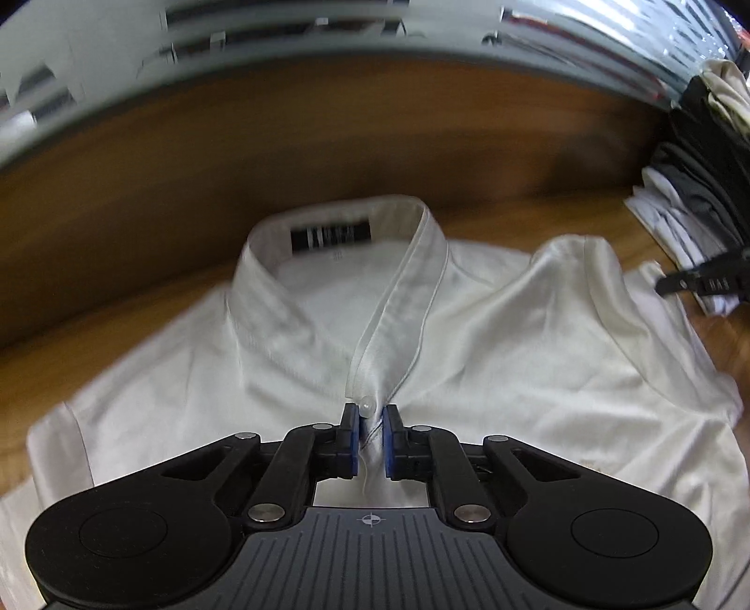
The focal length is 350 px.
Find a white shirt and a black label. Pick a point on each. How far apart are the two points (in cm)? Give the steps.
White shirt: pixel (563, 354), depth ≈ 20.5 cm
Black label: pixel (311, 238), depth ≈ 22.5 cm
Difference across the image ≈ 18.1 cm
Depth difference = 22.5 - 20.5 = 2.0 cm
Distance = √(difference across the image² + depth difference²) = √(18.1² + 2.0²) = 18.2 cm
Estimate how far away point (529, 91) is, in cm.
20.0
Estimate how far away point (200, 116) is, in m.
0.142
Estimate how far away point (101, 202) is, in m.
0.148
